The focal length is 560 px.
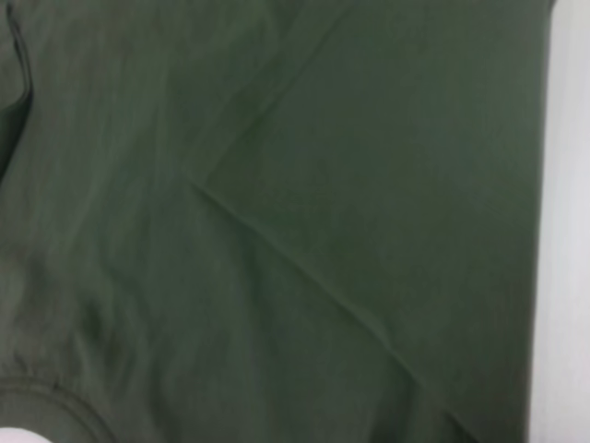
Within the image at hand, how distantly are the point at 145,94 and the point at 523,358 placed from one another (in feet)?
0.841

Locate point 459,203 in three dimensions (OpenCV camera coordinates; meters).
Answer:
(0.063, -0.008, 0.223)

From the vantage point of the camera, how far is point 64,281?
0.329 m

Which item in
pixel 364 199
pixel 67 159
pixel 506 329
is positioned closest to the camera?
pixel 506 329

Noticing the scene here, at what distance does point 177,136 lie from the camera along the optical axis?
1.036ft

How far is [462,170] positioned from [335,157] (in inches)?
2.33

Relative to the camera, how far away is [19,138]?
15.53 inches

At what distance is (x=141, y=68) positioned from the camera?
349mm

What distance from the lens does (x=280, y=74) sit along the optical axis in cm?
29.0

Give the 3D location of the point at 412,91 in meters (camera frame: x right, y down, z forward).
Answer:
(0.049, -0.058, 0.248)

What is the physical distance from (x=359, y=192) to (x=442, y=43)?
0.075 meters

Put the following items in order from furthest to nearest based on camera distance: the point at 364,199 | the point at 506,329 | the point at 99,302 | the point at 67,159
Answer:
1. the point at 67,159
2. the point at 99,302
3. the point at 364,199
4. the point at 506,329

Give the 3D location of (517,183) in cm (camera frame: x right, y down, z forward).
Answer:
(8.3, -1.5, 21.5)

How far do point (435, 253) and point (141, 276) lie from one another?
0.523ft

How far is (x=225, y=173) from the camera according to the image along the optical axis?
0.946 ft

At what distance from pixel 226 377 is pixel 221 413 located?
0.016 meters

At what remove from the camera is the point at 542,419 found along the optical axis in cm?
19.3

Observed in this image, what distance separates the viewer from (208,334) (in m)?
0.267

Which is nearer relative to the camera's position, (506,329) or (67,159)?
(506,329)

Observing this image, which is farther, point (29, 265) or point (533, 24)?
point (29, 265)

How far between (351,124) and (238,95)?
75 mm

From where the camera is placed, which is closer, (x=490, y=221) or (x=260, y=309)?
(x=490, y=221)

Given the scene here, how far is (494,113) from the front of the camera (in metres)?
0.227
